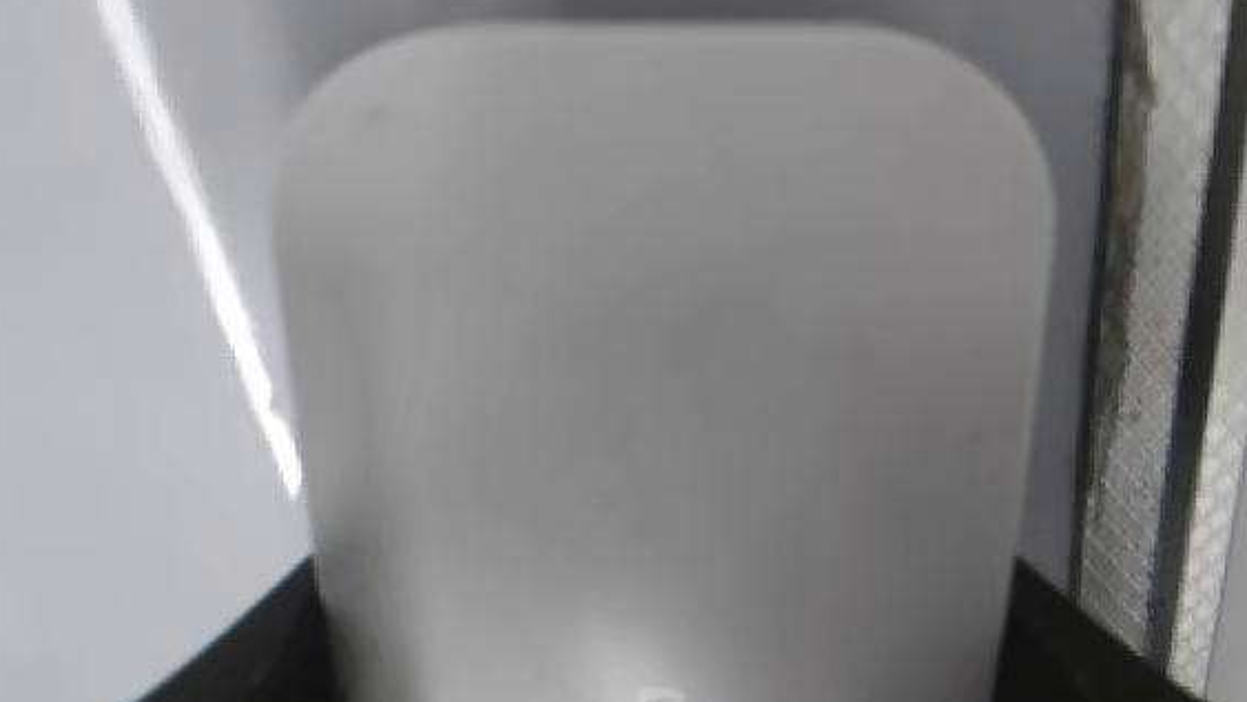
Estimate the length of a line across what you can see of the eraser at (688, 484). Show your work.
Physical size ≈ 6.0 cm
Edge pixels: (306, 484), (1024, 484)
Apparent size = 1024 - 306 = 718 px
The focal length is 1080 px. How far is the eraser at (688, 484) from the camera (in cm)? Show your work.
Distance = focal length * physical size / apparent size = 1080 * 6.0 / 718 = 9.0 cm
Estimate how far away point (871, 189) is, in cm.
8.0
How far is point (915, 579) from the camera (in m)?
0.092
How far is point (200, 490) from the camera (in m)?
0.161
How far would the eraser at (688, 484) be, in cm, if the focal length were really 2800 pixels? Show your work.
Distance = focal length * physical size / apparent size = 2800 * 6.0 / 718 = 23.4 cm
